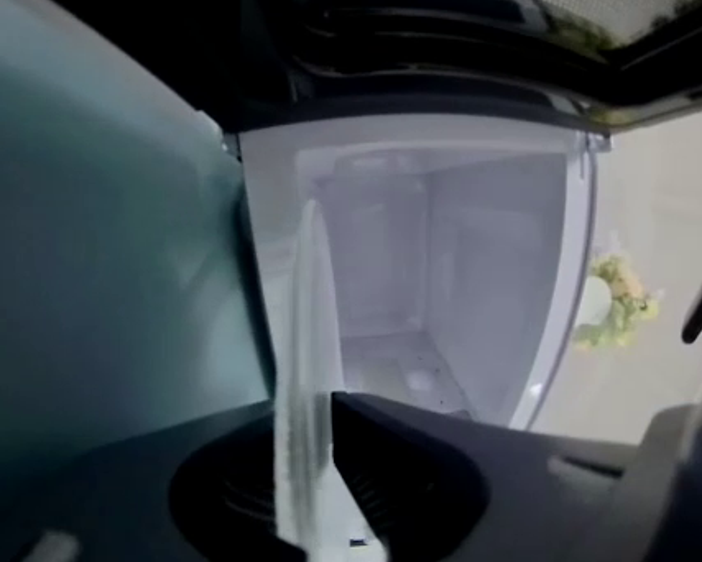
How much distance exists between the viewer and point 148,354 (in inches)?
2.44

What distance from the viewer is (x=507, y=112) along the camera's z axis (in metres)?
0.102

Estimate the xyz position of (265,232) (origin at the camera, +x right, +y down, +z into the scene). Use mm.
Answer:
(-48, -28, 134)

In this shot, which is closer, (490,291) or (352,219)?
(490,291)

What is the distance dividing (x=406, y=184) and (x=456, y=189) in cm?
8.7

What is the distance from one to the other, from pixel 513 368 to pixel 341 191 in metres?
0.307

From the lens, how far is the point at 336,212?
1.207 feet

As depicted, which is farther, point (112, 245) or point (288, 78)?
point (288, 78)

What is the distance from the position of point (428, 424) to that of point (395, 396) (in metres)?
0.269

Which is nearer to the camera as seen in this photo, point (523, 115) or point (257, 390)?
point (523, 115)

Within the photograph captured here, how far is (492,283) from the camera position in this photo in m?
0.247

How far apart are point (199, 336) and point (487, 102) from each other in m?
0.167

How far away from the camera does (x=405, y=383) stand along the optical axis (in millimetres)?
337

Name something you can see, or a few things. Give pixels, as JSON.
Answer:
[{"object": "pale strip", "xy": [306, 370]}]

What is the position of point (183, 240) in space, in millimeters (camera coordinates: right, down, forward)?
(-66, -16, 84)

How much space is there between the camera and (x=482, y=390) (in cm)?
26.2

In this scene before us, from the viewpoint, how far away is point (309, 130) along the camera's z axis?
110 mm

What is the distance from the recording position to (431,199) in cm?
37.1
